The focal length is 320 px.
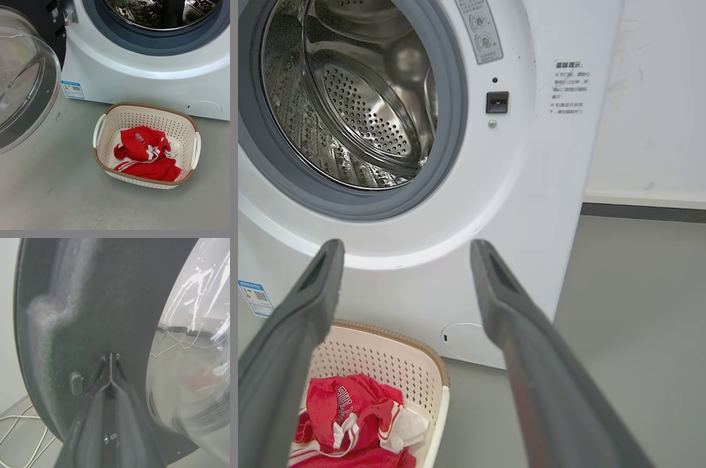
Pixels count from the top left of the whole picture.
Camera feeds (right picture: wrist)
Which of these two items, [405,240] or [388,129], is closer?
[405,240]

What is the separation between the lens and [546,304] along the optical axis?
19.09 inches

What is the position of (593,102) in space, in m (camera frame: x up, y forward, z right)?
(0.122, 0.325, 0.109)

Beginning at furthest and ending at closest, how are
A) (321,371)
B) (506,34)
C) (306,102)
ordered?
(306,102) → (321,371) → (506,34)

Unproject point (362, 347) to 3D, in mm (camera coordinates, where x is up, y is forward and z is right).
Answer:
(-196, 529, -187)

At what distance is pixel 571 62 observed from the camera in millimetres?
307

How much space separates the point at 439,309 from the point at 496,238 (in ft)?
0.571

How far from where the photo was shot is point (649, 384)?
0.634 m

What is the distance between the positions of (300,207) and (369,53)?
0.417 metres

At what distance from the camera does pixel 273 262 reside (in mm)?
527

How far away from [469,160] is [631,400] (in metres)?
0.507

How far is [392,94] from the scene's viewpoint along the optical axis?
0.719 meters

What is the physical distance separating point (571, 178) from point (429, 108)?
460mm

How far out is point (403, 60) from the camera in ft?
2.246

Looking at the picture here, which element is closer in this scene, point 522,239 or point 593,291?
point 522,239

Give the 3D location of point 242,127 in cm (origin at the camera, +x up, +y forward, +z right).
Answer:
(15.6, 40.3, -32.9)

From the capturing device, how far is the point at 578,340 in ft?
2.308

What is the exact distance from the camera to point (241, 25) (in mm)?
335

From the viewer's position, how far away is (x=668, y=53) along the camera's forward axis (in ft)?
2.672

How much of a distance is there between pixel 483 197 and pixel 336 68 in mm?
537

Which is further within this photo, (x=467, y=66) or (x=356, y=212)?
(x=356, y=212)

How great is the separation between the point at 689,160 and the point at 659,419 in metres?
0.659

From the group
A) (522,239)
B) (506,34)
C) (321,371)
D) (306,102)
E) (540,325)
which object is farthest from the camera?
(306,102)
